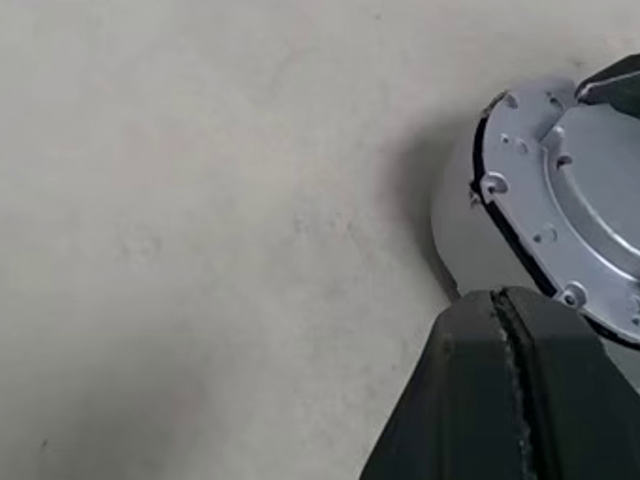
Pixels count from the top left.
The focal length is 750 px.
**Question:** How far does the camera sit from the spot at pixel x=386, y=296? Reply in plain English.
**Answer:** The camera's distance to the spot at pixel x=386, y=296 comes out to 20.6 cm.

**Question:** How far does the camera sit from the spot at pixel x=560, y=341? Reply in plain English.
**Answer:** The camera's distance to the spot at pixel x=560, y=341 comes out to 7.3 cm.

**Question:** How far does the camera sit from the spot at pixel x=511, y=243? Reply in plain English.
**Answer:** The camera's distance to the spot at pixel x=511, y=243 comes out to 18.0 cm.

**Question:** How far does the camera sit from the spot at pixel x=19, y=2? Reply in plain English.
**Answer:** The camera's distance to the spot at pixel x=19, y=2 comes out to 22.5 cm.

**Question:** How far does the camera sit from the spot at pixel x=247, y=136? Reply in plain English.
**Answer:** The camera's distance to the spot at pixel x=247, y=136 comes out to 22.2 cm.

**Question:** How far does the camera sit from the spot at pixel x=204, y=326? Reply in plain English.
**Answer:** The camera's distance to the spot at pixel x=204, y=326 comes out to 18.5 cm.

**Question:** From the camera, how far is the spot at pixel x=132, y=102? Reply in plain English.
**Answer:** From the viewpoint of this photo, the spot at pixel x=132, y=102 is 21.7 cm away.

